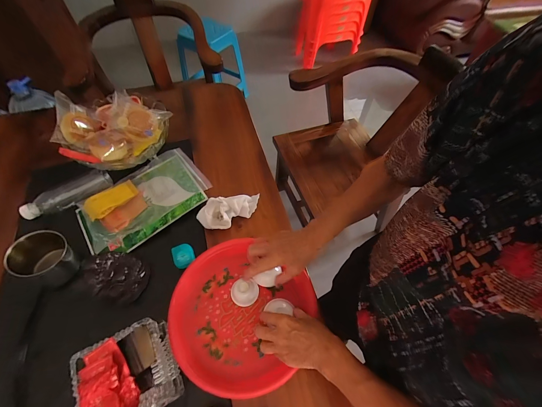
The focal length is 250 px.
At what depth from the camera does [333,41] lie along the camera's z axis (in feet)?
6.127

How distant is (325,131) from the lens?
1.175 m

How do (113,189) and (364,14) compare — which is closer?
(113,189)

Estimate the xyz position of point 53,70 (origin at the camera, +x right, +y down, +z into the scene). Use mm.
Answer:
(-1064, -654, 1215)

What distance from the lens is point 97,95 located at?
1.044 metres

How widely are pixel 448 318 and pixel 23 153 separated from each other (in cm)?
103.4

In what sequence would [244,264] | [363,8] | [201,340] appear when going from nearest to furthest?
[201,340], [244,264], [363,8]

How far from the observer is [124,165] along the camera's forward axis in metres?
0.544

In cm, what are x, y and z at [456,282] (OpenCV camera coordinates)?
(15.5, 6.6, 20.7)

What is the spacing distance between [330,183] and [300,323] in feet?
2.168

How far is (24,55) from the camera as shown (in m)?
1.141

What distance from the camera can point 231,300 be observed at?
0.471 m

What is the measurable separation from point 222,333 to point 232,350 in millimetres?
32

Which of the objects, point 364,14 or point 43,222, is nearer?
point 43,222

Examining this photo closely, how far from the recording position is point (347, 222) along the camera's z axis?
1.322ft

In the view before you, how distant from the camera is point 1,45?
1.099 metres

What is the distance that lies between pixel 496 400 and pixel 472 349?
34 millimetres

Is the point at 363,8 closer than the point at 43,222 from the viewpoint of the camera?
No

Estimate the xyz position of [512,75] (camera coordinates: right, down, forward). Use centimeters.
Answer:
(17.3, -9.1, 17.7)

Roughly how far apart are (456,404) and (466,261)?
13.3 centimetres

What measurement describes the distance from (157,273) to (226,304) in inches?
6.83

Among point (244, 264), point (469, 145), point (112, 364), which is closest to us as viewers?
point (469, 145)

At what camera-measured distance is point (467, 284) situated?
0.199 m
